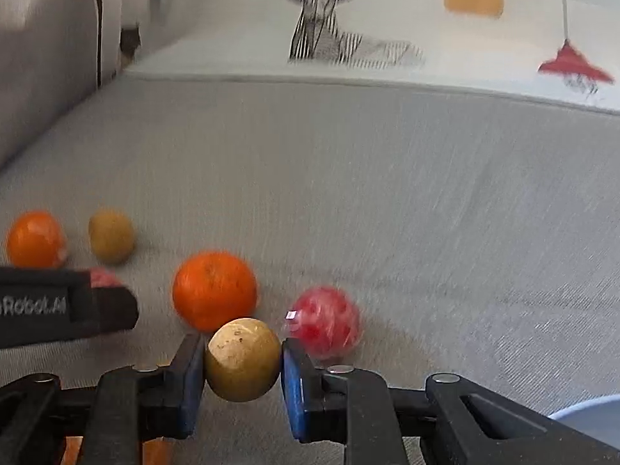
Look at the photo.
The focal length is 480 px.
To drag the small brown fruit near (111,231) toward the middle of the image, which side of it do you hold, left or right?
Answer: right
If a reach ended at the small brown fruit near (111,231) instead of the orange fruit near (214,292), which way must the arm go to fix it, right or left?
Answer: right
